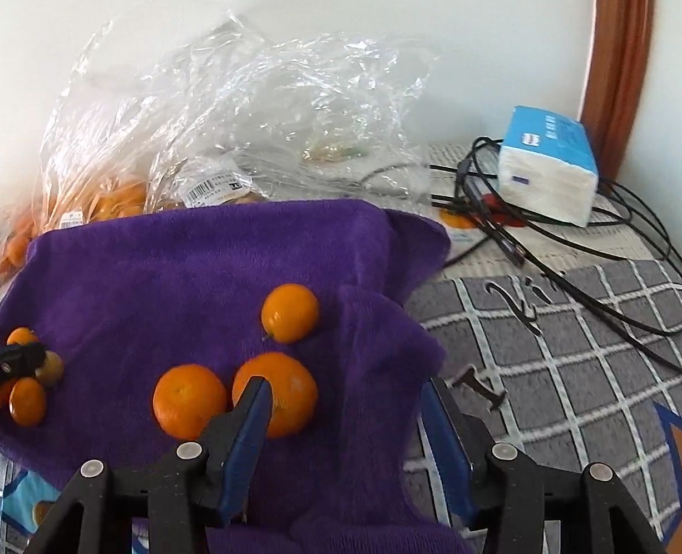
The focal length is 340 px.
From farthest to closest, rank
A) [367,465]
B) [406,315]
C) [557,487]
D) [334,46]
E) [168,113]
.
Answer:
1. [168,113]
2. [334,46]
3. [406,315]
4. [367,465]
5. [557,487]

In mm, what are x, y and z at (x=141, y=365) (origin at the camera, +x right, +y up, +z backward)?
(-129, -55, -189)

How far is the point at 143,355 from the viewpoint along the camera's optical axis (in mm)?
194

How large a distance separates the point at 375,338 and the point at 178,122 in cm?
28.7

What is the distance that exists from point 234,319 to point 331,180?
0.467 feet

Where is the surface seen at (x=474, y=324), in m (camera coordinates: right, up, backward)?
(0.077, -0.027, -0.187)

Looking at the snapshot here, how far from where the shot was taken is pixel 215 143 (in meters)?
0.279

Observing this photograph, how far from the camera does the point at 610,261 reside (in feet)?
0.729

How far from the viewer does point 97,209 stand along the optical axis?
27.3 centimetres

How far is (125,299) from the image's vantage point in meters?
0.228

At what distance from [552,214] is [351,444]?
253 millimetres

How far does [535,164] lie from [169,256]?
0.305 m

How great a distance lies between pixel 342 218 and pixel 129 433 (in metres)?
0.191

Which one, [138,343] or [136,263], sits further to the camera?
[136,263]

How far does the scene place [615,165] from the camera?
1.102ft

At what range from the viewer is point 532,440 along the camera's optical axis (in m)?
0.138

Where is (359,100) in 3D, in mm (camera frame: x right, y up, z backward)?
(15, 150, -264)

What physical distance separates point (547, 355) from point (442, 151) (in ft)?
0.852

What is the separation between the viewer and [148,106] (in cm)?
27.5

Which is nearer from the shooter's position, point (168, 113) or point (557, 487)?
point (557, 487)

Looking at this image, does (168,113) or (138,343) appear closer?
(138,343)

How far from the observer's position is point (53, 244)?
9.93 inches

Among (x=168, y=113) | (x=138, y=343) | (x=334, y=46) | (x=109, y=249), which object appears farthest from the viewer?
(x=168, y=113)
